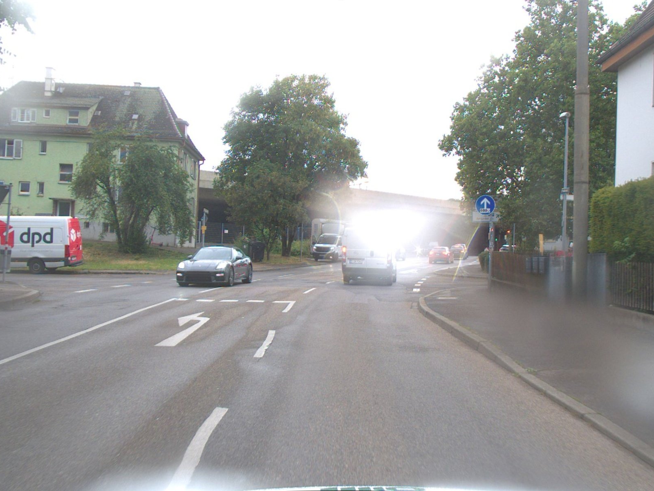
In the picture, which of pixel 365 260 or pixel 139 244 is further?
pixel 139 244

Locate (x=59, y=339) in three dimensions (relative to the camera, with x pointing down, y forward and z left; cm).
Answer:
(150, 1109, 447)

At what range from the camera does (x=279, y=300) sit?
18.4 metres

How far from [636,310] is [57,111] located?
45.9m

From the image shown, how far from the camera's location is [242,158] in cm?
5465

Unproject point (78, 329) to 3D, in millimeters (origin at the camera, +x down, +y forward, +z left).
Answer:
(1477, 12233, 4568)

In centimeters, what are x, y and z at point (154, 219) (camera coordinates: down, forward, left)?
(-177, 4797, 1247)

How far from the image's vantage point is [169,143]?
158ft

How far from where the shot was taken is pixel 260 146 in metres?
51.3

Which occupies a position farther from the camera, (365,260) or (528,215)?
(528,215)

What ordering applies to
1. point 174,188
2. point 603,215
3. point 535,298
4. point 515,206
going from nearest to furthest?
point 603,215
point 535,298
point 515,206
point 174,188

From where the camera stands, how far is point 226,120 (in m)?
53.3

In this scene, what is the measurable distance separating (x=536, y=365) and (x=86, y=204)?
44516 millimetres

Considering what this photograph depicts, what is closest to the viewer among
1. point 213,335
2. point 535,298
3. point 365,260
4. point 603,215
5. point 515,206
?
point 213,335

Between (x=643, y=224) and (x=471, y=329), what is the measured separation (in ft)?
10.8

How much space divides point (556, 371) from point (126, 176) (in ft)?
116

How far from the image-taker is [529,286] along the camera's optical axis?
17.6 metres

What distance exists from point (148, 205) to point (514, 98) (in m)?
22.4

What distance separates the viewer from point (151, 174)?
1563 inches

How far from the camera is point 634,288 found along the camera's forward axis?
11.5m

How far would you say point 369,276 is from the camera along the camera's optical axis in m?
26.2

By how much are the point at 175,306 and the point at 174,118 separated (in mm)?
39008

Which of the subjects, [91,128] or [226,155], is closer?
[91,128]
